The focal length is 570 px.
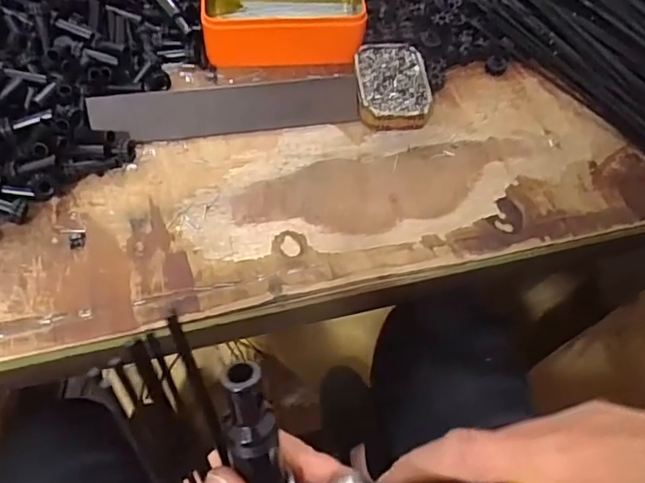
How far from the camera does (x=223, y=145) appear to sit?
46.8cm

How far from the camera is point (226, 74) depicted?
510mm

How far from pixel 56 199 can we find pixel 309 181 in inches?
7.52

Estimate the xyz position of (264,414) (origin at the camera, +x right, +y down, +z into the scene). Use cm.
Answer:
(-2.0, 5.9, 19.4)

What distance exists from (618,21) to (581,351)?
1.163 ft

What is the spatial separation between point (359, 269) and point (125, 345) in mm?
169

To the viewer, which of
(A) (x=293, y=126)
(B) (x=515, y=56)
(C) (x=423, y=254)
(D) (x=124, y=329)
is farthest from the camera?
(B) (x=515, y=56)

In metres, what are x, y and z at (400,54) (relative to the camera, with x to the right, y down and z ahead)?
(0.069, -0.167, 0.507)

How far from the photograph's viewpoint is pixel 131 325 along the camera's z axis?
38.2 centimetres

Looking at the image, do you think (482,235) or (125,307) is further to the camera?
(482,235)

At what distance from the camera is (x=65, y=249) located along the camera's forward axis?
1.326ft

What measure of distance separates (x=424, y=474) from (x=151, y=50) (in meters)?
0.415

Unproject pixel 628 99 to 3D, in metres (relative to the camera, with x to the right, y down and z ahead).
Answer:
(0.263, -0.122, 0.491)

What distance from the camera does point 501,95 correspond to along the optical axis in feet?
1.694

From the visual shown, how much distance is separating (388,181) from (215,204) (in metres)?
0.138

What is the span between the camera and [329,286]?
0.408m

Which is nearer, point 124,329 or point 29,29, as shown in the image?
point 124,329

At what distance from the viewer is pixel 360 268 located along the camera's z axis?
1.360ft

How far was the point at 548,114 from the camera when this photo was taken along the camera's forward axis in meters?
0.506

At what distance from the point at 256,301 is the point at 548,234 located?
226 mm

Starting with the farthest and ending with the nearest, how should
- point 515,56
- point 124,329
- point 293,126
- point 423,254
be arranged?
point 515,56
point 293,126
point 423,254
point 124,329

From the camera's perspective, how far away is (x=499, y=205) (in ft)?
1.474
